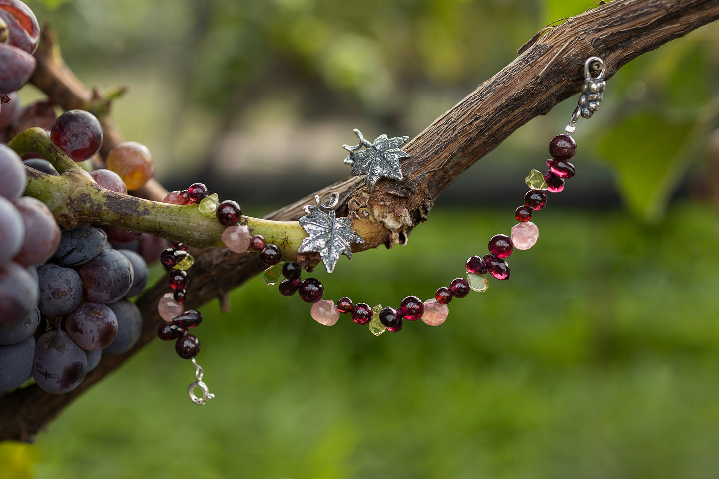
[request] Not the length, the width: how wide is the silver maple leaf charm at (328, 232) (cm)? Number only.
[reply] 1.6
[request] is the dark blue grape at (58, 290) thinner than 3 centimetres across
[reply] Yep
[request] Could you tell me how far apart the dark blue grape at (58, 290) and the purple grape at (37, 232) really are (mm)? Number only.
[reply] 32
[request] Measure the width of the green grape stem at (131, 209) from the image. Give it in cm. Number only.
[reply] 0.8
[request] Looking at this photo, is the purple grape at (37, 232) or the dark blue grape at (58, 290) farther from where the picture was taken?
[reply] dark blue grape
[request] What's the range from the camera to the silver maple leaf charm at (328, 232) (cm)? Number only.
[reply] 20.8
